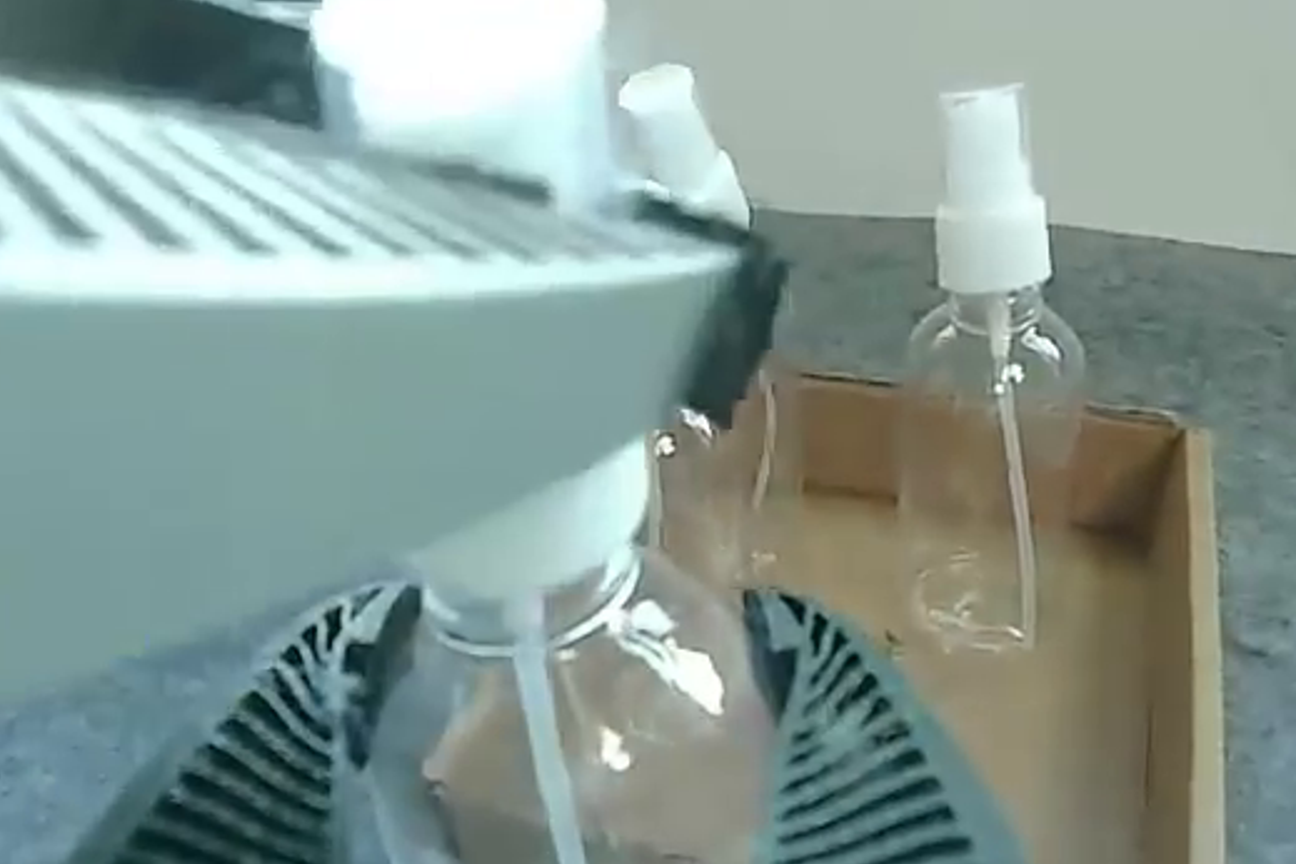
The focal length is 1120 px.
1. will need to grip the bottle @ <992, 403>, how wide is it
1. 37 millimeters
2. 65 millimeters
1
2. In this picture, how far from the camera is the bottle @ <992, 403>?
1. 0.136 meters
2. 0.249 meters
2
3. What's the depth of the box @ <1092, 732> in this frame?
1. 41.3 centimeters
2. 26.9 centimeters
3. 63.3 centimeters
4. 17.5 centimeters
2
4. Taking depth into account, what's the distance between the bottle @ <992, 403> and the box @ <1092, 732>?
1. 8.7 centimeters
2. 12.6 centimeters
1
